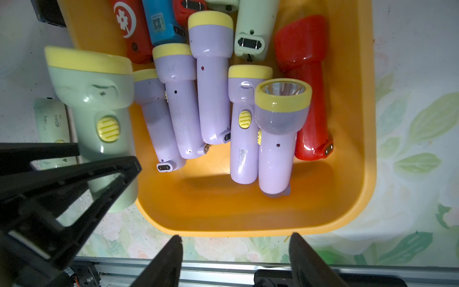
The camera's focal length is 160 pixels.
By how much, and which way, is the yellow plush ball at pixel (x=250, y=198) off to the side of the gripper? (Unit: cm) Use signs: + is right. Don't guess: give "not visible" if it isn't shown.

not visible

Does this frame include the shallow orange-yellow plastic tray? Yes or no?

yes

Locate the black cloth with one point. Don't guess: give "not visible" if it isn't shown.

not visible

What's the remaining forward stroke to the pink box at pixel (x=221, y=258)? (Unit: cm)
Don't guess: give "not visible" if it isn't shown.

not visible

